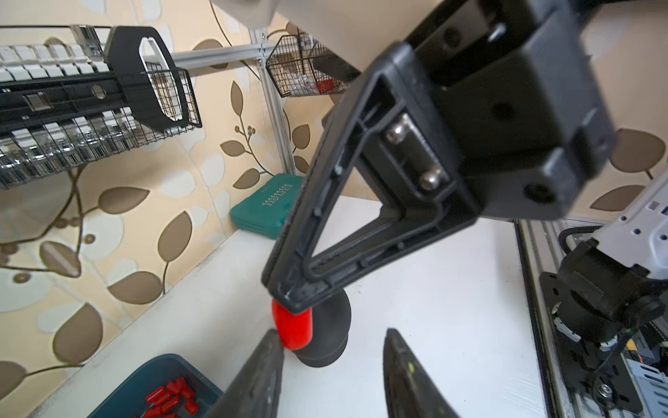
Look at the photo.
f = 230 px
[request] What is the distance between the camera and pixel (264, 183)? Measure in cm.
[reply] The camera is 81.2 cm from pixel (264, 183).
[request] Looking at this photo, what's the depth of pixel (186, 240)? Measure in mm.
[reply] I'd say 588 mm.
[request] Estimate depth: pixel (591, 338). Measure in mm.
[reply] Looks like 332 mm.
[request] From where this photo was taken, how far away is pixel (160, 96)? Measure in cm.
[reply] About 35.9 cm from the camera.
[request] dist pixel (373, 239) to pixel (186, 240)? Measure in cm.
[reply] approx 62.9 cm
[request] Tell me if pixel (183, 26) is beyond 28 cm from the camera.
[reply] yes
